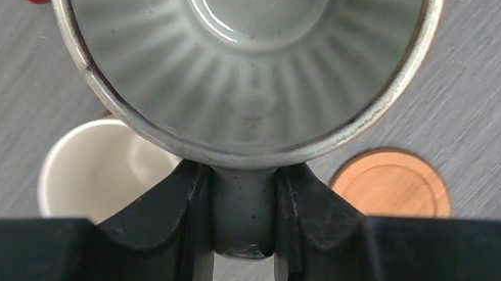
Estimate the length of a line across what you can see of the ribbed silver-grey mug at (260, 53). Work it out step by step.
Real size ≈ 8.6 cm
Edges: (72, 53), (425, 53)
Size in the image = 425 - 72 = 353 px
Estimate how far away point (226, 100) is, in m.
0.132
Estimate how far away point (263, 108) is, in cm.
12.8
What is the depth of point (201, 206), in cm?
10.5
